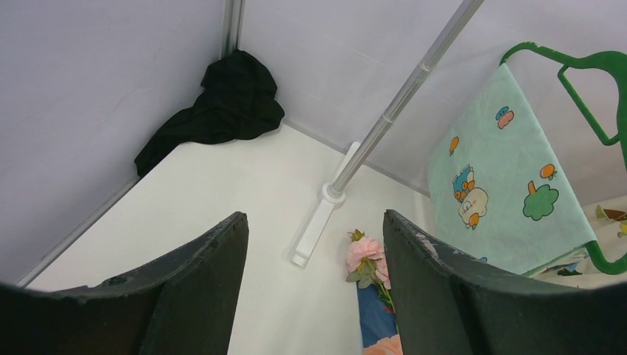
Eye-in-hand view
Which is farther away in this picture, the point at (x=188, y=189) or the point at (x=226, y=252)?
The point at (x=188, y=189).
What's the z-distance of the point at (x=470, y=275) from the camera?
Roughly 0.074 m.
How far does the camera sit from the point at (x=585, y=151)?
Roughly 0.630 m.
Looking at this photo, what's the depth of the point at (x=429, y=41)?
Roughly 0.595 m.
Work out how far the point at (x=289, y=196) is from the camera's viewpoint.
Roughly 0.674 m.
